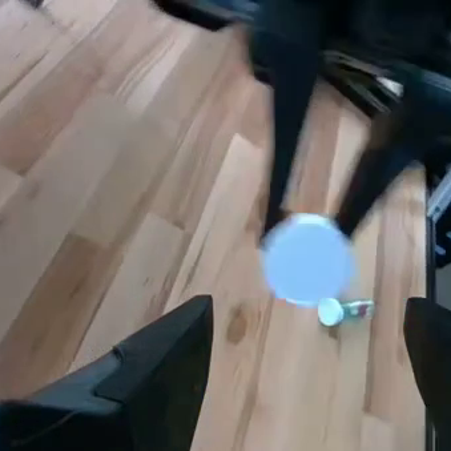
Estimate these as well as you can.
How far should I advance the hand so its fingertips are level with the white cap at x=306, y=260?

About 1.1 inches along the axis.

